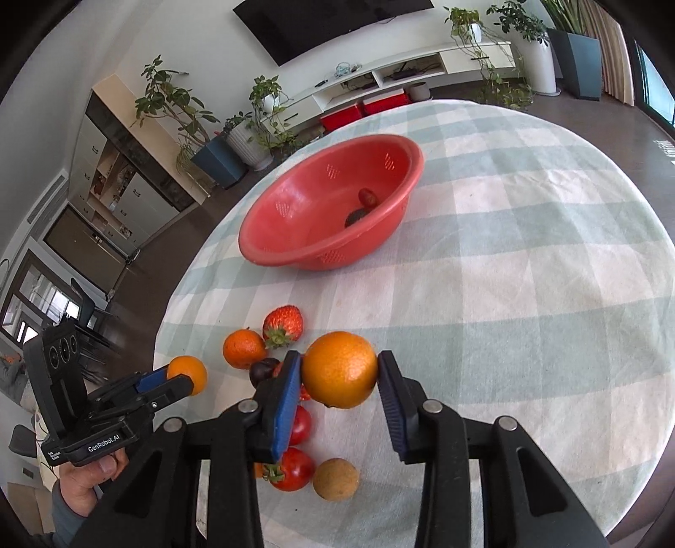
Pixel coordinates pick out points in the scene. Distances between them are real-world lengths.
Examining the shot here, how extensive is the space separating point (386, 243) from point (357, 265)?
0.109 ft

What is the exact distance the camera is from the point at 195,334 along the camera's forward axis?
30.2cm

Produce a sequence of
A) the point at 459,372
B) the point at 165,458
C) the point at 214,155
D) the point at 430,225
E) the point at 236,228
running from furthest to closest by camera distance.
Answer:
the point at 214,155
the point at 236,228
the point at 430,225
the point at 459,372
the point at 165,458

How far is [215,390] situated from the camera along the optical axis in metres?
0.23

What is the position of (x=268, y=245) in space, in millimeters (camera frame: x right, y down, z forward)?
(-71, -48, 255)

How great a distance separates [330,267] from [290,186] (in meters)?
0.14

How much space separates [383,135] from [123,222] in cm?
512.5

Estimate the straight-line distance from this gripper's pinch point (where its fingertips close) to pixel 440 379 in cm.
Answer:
6.6

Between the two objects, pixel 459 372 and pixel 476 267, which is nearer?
pixel 459 372

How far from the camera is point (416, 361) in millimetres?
159

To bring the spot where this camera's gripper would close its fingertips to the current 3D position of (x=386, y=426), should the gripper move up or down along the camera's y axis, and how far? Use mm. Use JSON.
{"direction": "down", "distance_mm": 47}

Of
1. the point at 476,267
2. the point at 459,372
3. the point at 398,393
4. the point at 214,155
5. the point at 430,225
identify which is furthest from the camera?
the point at 214,155

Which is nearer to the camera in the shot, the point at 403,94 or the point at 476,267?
the point at 476,267

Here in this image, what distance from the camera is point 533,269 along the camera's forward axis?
0.14m

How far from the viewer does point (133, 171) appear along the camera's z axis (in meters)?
2.39

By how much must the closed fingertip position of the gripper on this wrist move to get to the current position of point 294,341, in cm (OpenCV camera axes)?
(-3.7, 0.4, 8.1)

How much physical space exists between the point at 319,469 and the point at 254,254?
17.0 cm

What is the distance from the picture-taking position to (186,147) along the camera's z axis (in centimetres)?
212.3

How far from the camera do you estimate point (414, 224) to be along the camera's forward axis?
0.22m

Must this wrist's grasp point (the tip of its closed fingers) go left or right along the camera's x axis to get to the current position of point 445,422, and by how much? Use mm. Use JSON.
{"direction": "right", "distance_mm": 33}

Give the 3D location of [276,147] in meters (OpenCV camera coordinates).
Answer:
(-0.600, -1.410, 2.182)

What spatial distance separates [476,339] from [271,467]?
0.15 m

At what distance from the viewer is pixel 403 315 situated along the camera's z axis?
0.18 meters

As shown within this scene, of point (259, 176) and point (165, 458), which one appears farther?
point (259, 176)

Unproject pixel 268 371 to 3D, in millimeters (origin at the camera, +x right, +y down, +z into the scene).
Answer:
(-53, 59, 184)

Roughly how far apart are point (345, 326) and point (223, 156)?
2589mm

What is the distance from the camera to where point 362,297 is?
8.20 inches
